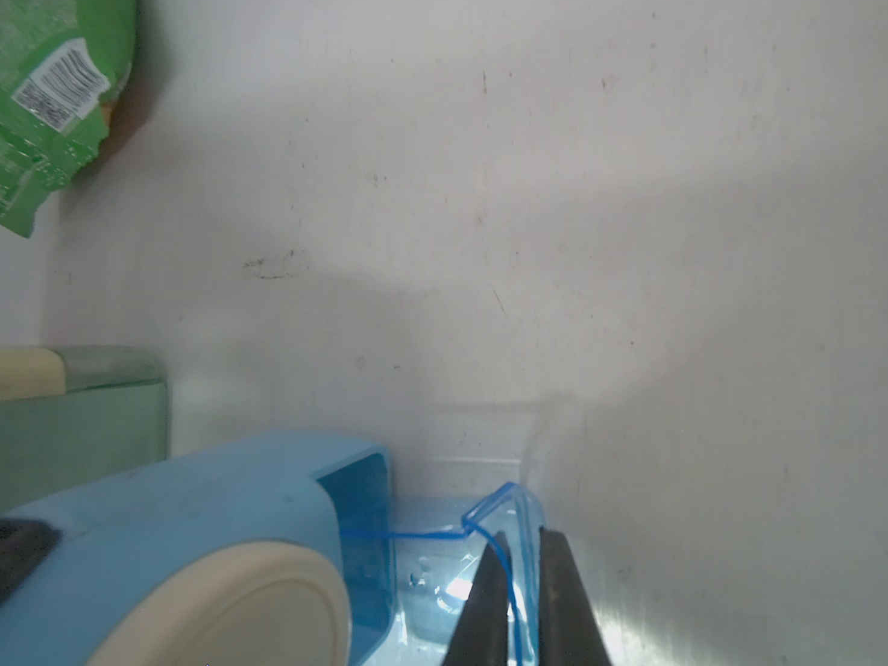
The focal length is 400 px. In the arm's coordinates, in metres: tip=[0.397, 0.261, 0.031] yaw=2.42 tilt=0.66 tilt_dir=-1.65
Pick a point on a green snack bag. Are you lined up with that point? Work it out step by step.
Green snack bag: pixel (44, 1)
Where the gripper would land if lowered straight down: (539, 521)
Offset right in the image ≈ -0.190 m
Offset up in the image ≈ 0.169 m
Image right, in the arm's axes = (cos(yaw), sin(yaw)) = (cos(2.42), sin(2.42)) = (-0.751, 0.661)
Image up, in the arm's axes = (-sin(yaw), cos(yaw)) = (-0.661, -0.751)
Move = offset right · image right + offset up · image up = -0.190 · (-0.751, 0.661) + 0.169 · (-0.661, -0.751) = (0.031, -0.253) m
Goal = tip + move = (0.397, 0.261) + (0.031, -0.253) = (0.428, 0.008) m
Length of the move = √(0.031² + (-0.253)²) = 0.255 m
Lined up (within 0.02 m)? 0.255 ≥ 0.02, so no
